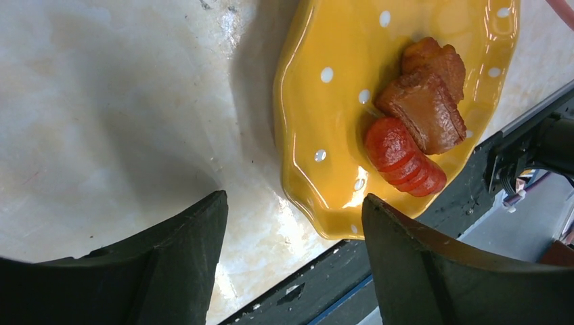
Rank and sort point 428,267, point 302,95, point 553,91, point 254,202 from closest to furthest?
point 428,267 < point 302,95 < point 254,202 < point 553,91

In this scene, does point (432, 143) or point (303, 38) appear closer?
point (303, 38)

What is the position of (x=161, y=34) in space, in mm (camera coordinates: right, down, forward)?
(-50, -49, 110)

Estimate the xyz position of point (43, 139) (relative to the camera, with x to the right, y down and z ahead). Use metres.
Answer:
(-0.089, -0.008, 0.104)

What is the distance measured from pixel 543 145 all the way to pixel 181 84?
1.265ft

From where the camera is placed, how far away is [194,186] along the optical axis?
14.3 cm

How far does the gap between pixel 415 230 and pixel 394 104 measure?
0.089 meters

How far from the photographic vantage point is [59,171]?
11.0cm

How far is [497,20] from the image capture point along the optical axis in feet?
0.636

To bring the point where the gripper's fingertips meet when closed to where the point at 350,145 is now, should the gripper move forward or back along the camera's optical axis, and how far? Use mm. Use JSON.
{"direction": "forward", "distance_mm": 29}

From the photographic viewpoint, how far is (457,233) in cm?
34.5

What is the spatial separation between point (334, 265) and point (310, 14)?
186 mm

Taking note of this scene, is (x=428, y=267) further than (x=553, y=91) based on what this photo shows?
No

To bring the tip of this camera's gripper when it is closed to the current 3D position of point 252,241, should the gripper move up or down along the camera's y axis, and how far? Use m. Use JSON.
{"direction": "down", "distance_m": 0.029}

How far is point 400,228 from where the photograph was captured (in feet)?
0.320

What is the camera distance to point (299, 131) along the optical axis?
15.2cm

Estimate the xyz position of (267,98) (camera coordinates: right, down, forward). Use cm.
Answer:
(-1.2, -3.2, 14.6)

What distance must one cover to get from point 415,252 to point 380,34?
118 mm

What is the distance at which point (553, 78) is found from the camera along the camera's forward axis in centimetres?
32.9

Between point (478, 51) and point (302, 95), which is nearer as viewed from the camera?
point (302, 95)

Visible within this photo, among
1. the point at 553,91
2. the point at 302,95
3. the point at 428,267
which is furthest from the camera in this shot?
the point at 553,91

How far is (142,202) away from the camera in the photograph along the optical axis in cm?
13.2

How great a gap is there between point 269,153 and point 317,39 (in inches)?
2.45

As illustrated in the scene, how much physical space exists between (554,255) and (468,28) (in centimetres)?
75.0

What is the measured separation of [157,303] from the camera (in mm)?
75

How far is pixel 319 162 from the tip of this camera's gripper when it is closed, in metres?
0.031

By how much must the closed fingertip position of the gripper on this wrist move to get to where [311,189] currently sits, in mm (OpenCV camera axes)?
(11, -3, 23)
